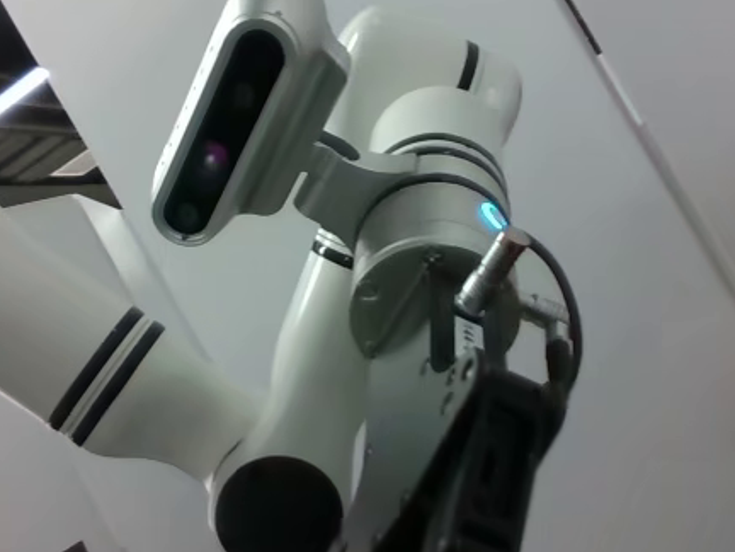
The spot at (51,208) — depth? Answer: 2389 millimetres
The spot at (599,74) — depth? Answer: 681 millimetres
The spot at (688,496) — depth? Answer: 702 millimetres
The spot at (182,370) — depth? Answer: 478 millimetres
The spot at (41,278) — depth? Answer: 468 millimetres
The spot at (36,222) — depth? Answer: 2345 millimetres
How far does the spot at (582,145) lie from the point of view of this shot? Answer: 689 millimetres
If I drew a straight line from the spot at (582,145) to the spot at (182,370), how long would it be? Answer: 338 millimetres
